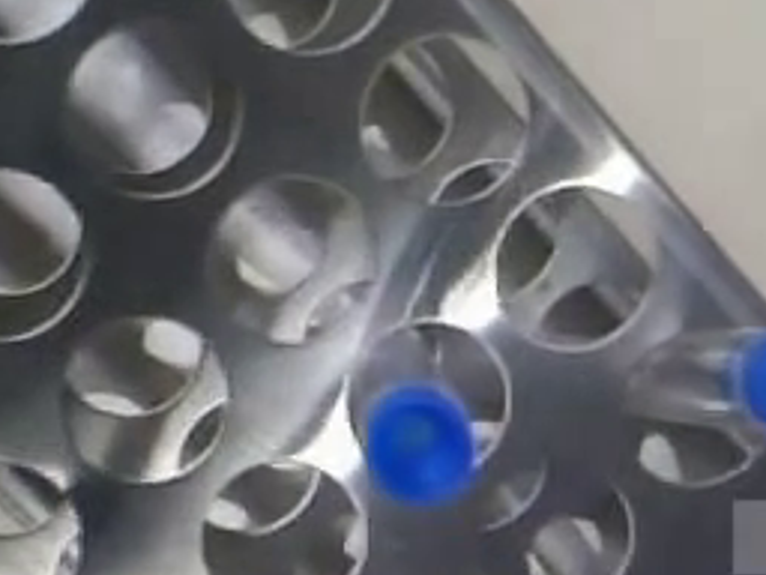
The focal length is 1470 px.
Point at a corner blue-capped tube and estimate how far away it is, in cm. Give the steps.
Pixel: (749, 381)
Opposite edges: (754, 330), (754, 432)
Apparent span = 432 - 330 = 102 px
Real span ~ 1.2 cm
Depth = focal length * real span / apparent span = 1470 * 1.2 / 102 = 17.3 cm
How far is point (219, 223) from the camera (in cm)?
18.7
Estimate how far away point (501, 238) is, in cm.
19.1
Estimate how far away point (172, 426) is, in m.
0.191
